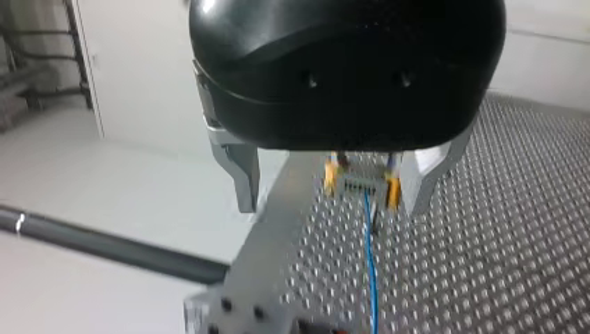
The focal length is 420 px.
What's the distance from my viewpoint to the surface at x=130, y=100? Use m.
1.68 m
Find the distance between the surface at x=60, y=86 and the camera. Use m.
1.97 m
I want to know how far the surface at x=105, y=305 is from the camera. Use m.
1.20 m
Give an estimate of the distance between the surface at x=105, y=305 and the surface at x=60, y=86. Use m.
1.23 m
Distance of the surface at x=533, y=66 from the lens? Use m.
1.24 m
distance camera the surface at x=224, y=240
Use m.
1.42 m
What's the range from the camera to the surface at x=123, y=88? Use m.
1.65 m
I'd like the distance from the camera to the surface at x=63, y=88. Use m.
1.96 m
